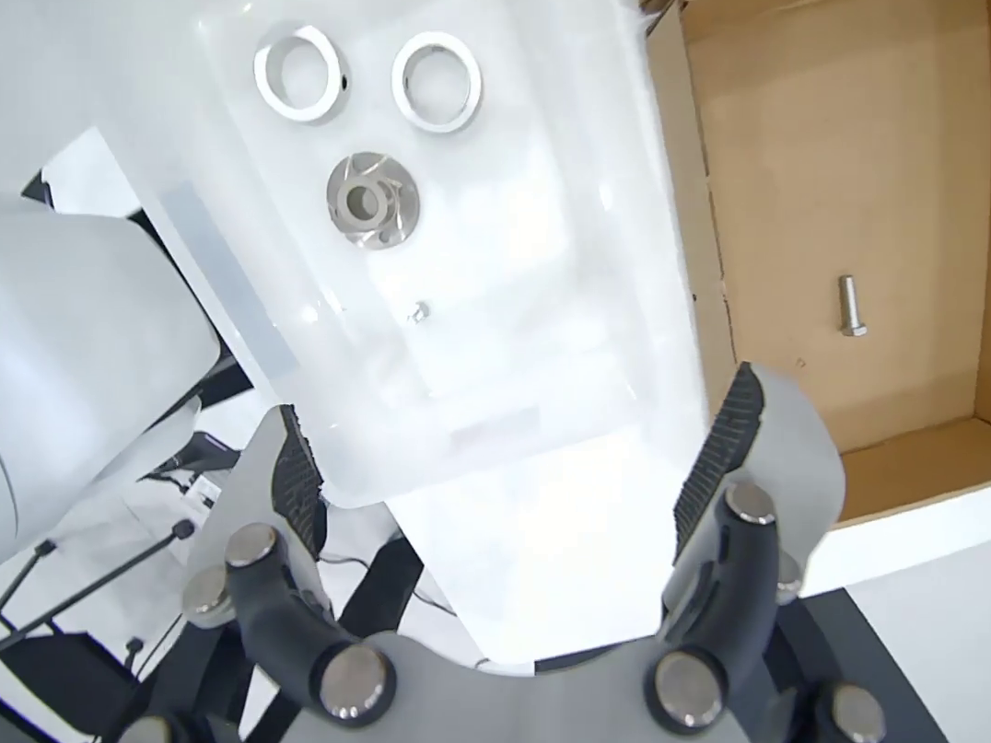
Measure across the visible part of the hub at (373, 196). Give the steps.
Actual span ≈ 5.6 cm
Opposite edges: (373, 152), (373, 249)
Apparent span = 249 − 152 = 97 px
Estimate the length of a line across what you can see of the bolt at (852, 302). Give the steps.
Actual span ≈ 4.1 cm
Opposite edges: (851, 275), (854, 336)
Apparent span = √((854 − 851)² + (336 − 275)²) = 61 px
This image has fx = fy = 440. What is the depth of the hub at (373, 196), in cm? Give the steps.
Distance from the camera = focal length × actual span ÷ apparent span = 440 × 5.6 ÷ 97 = 25.4 cm
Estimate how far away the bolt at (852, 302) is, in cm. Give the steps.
Distance from the camera = focal length × actual span ÷ apparent span = 440 × 4.1 ÷ 61 = 29.6 cm
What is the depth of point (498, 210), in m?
0.28
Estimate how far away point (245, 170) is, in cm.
26.8
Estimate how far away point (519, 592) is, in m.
0.41
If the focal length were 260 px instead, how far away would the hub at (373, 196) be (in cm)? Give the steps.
Distance from the camera = focal length × actual span ÷ apparent span = 260 × 5.6 ÷ 97 = 15.0 cm
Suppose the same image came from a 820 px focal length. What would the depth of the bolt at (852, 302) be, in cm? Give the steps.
Distance from the camera = focal length × actual span ÷ apparent span = 820 × 4.1 ÷ 61 = 55.1 cm
